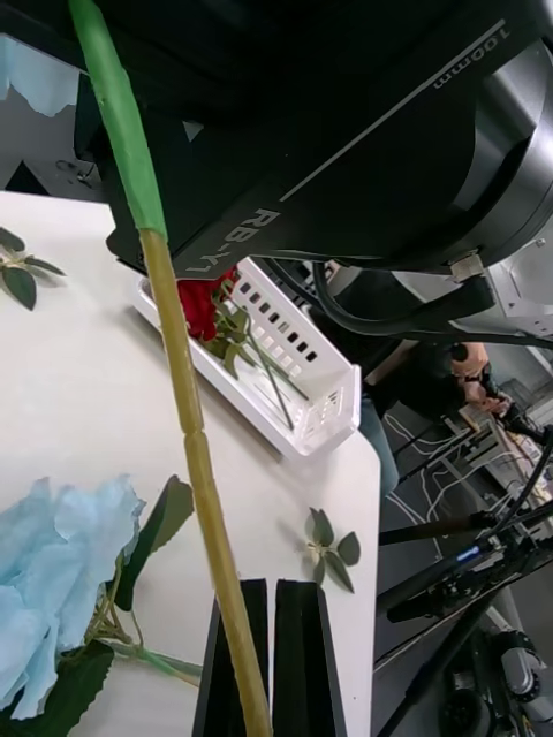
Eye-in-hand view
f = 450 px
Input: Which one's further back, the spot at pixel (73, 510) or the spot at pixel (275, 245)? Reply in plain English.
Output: The spot at pixel (73, 510) lies farther out.
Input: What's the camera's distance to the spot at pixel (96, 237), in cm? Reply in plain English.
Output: Roughly 68.6cm from the viewpoint.
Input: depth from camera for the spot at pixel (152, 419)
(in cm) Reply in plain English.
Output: 50.1cm.
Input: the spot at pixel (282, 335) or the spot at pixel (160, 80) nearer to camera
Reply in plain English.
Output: The spot at pixel (160, 80) is closest.
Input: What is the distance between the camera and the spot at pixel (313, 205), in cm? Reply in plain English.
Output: The spot at pixel (313, 205) sits about 10.5cm away.
